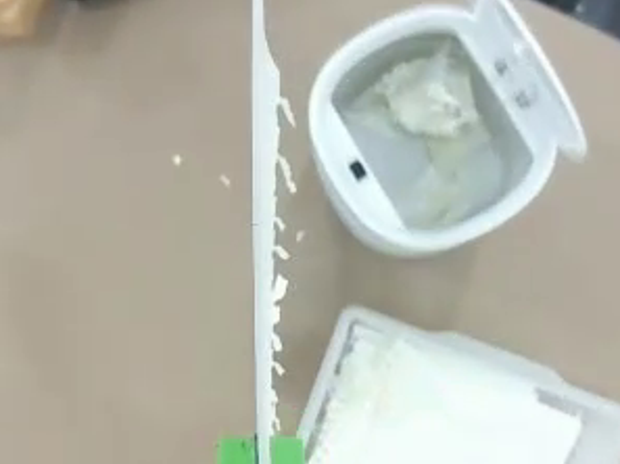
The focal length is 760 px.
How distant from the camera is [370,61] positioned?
451mm

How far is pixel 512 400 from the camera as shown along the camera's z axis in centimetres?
53.0

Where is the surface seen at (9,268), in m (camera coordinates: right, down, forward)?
(-0.233, 0.025, 0.560)

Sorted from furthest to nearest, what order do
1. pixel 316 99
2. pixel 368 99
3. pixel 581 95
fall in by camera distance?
pixel 581 95
pixel 368 99
pixel 316 99

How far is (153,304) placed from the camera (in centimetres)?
55.3

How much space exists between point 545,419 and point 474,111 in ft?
0.771

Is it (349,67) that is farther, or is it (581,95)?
(581,95)

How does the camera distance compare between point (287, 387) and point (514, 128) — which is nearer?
point (514, 128)

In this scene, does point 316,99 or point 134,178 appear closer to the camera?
point 316,99

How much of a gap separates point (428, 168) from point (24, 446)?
0.371 m

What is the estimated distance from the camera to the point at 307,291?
0.550 m

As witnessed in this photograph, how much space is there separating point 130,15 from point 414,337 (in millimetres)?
327

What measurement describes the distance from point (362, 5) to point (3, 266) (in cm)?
34.0

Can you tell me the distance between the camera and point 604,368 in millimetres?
539

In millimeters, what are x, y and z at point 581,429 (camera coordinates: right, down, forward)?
(202, 144, 528)

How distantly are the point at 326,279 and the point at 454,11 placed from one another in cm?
21.5

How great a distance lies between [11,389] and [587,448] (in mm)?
437

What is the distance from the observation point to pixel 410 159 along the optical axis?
532mm

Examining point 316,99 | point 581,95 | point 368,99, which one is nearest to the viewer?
point 316,99

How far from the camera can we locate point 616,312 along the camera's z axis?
54.2 centimetres

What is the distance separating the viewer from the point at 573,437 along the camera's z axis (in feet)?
1.735

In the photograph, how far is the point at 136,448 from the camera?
0.546 meters

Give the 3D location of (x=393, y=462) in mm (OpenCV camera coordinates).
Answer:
(59, 163, 522)
